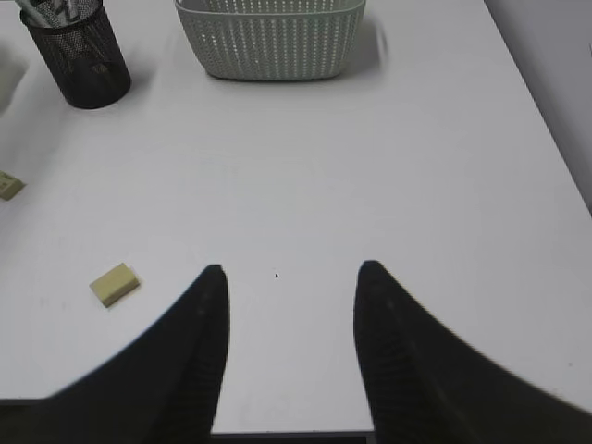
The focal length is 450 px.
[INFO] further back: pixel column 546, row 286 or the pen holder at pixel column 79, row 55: the pen holder at pixel column 79, row 55
